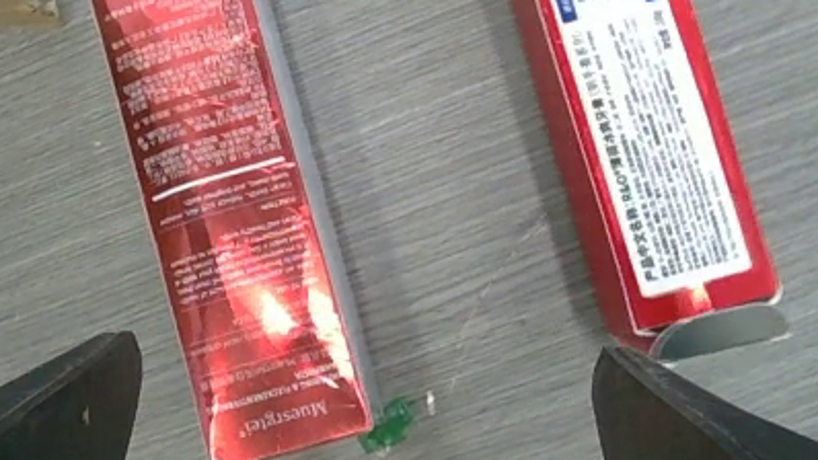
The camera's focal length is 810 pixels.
Question: Please report the left/right offset of the shiny red toothpaste carton at (194, 48) from the gripper.
[A] left by 59 mm [B] right by 59 mm
Answer: [A]

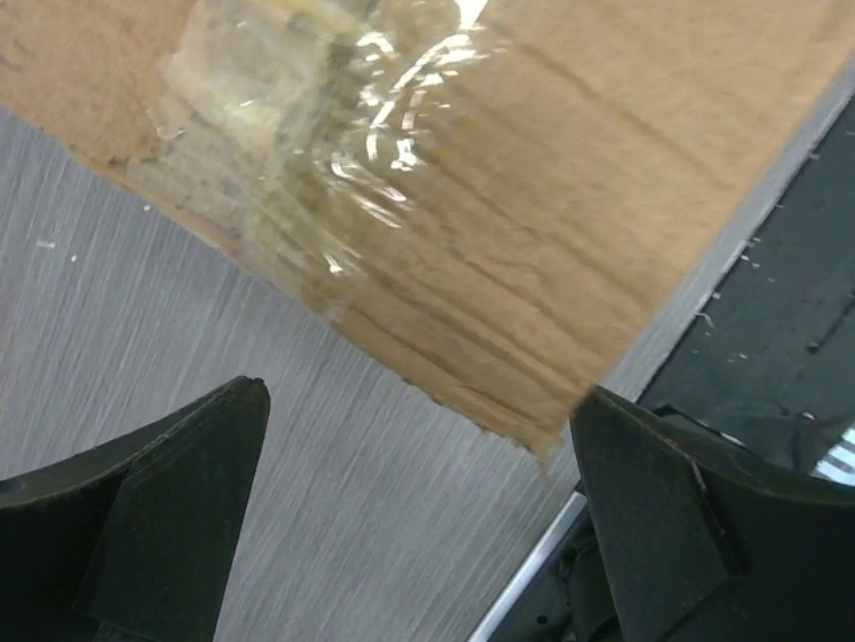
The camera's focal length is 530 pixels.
Question: Please report the left/right offset of the box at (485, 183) from the gripper. In millimetres, please.
Answer: Right by 14 mm.

